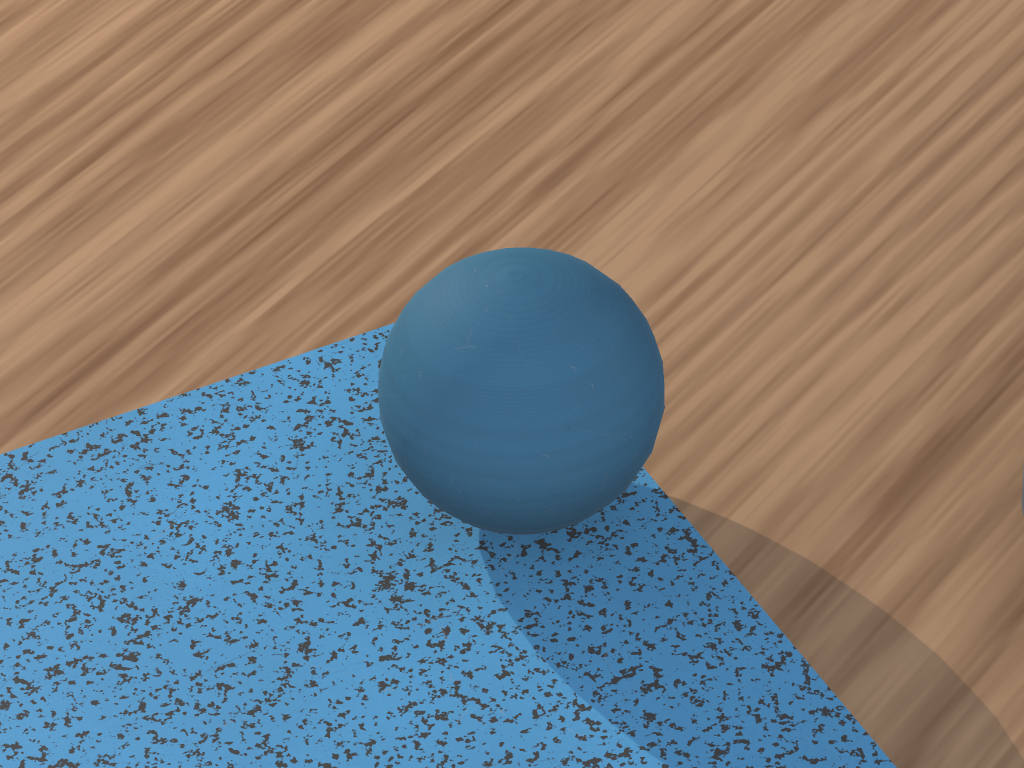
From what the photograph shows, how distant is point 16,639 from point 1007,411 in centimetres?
20.9

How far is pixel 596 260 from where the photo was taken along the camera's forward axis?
81.6cm

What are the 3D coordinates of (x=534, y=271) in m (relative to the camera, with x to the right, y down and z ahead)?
(0.004, -0.022, 0.719)

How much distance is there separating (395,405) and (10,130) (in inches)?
7.21

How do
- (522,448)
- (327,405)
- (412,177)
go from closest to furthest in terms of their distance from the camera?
1. (522,448)
2. (327,405)
3. (412,177)

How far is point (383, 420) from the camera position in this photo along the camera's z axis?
73.0 centimetres

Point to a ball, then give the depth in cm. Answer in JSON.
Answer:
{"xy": [521, 390], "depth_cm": 70.7}

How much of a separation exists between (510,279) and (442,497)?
0.147ft

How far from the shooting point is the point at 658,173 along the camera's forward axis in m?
0.841

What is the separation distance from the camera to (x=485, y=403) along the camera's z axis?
2.322ft

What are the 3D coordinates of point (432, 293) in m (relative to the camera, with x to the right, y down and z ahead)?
(-0.015, -0.018, 0.723)

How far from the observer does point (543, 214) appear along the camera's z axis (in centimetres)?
83.1

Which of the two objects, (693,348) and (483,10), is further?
(483,10)

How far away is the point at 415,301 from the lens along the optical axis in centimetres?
72.7

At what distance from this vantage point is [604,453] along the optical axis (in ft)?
2.346

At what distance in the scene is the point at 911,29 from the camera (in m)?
0.883

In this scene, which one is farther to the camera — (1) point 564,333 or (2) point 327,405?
(2) point 327,405

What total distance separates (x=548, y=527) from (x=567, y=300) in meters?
0.046
